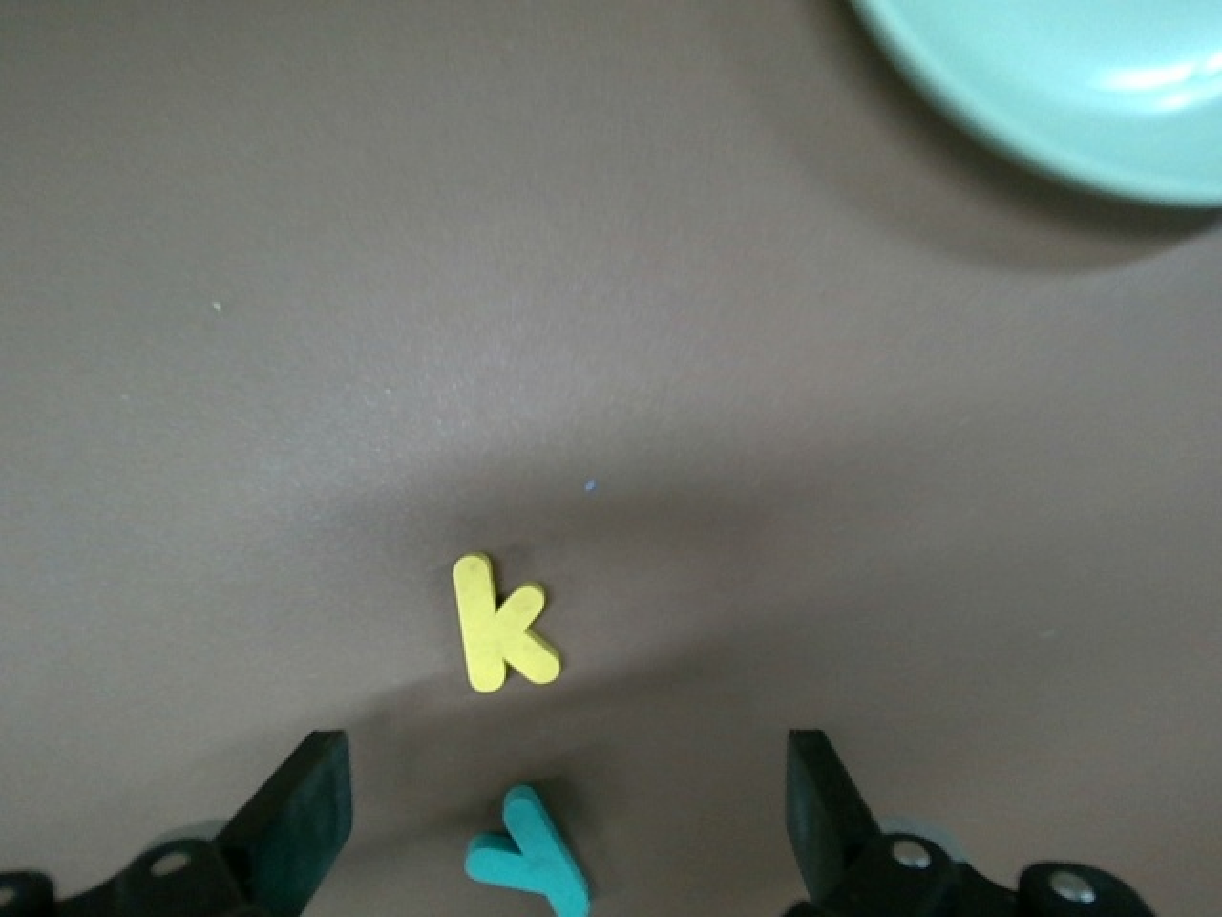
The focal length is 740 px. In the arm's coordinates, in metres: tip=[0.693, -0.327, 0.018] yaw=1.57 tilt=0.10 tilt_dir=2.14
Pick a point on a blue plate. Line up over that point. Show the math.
Blue plate: pixel (1096, 90)
Where the gripper would land: (568, 705)
Error right in the picture ~ 0.145 m
Error up in the picture ~ 0.158 m
Picture right, in the arm's axes = (cos(yaw), sin(yaw)) = (cos(1.57), sin(1.57)) = (0.001, 1.000)
Picture up, in the arm's axes = (-sin(yaw), cos(yaw)) = (-1.000, 0.001)
Move = error right * picture right + error up * picture up = 0.145 * (0.001, 1.000) + 0.158 * (-1.000, 0.001) = (-0.158, 0.145) m
Target = tip + move = (0.693, -0.327) + (-0.158, 0.145) = (0.535, -0.182) m
Distance to move = sqrt((-0.158)**2 + 0.145**2) = 0.214 m
Lined up before moving (within 0.02 m)? 0.214 >= 0.02, so no
